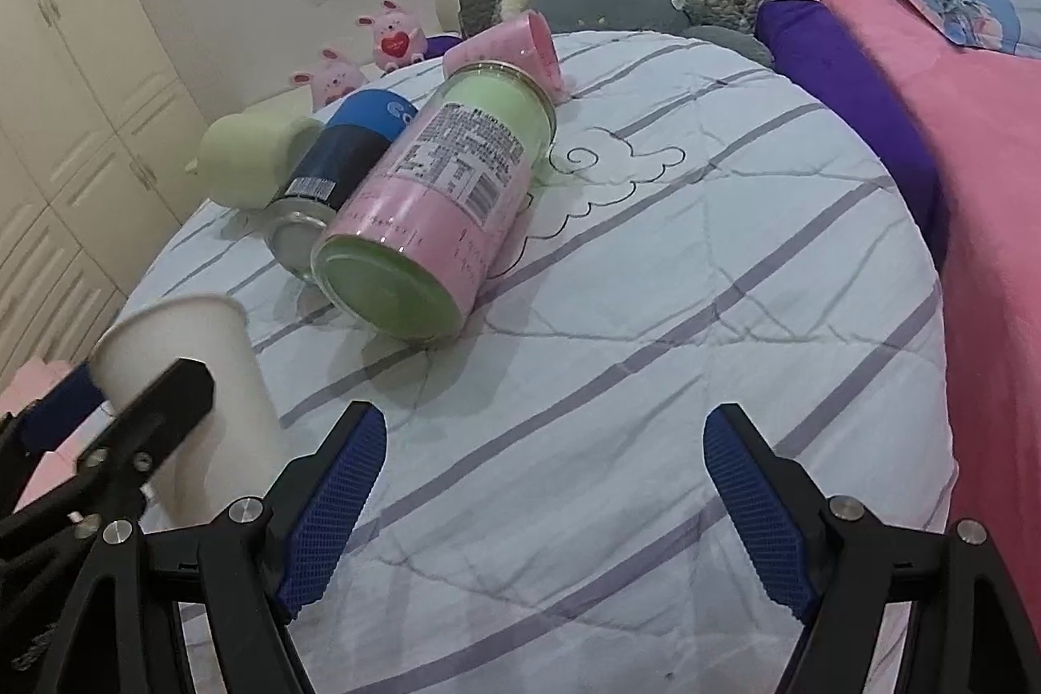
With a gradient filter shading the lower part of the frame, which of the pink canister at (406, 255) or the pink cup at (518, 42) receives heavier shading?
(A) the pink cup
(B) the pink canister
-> (B) the pink canister
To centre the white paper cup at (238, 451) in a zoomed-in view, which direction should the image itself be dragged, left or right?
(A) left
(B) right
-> (B) right
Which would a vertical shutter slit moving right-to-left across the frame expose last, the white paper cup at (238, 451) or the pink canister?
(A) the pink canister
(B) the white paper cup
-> (B) the white paper cup
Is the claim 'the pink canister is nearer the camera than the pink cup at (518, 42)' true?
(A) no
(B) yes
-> (B) yes
